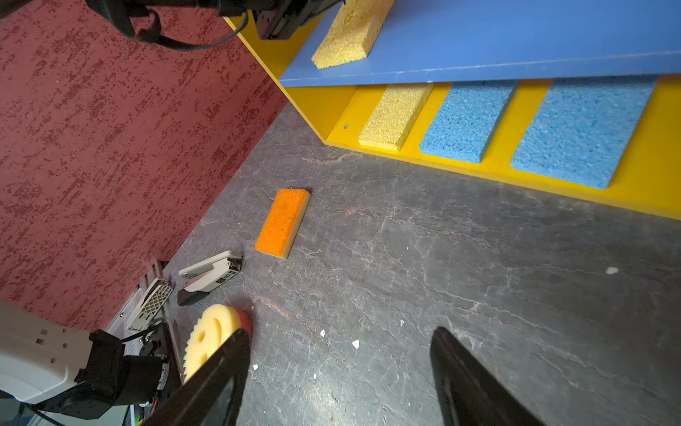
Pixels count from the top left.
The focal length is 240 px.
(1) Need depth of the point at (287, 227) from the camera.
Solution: The point at (287, 227) sits 15.7 in from the camera.
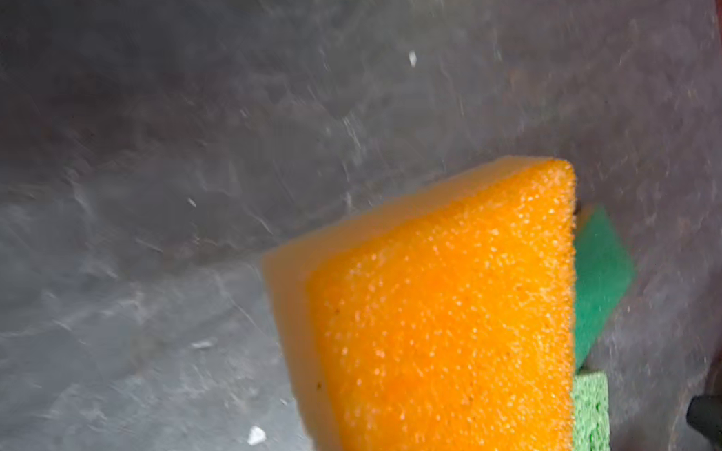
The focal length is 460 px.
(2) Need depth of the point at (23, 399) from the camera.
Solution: The point at (23, 399) sits 8.4 in from the camera.
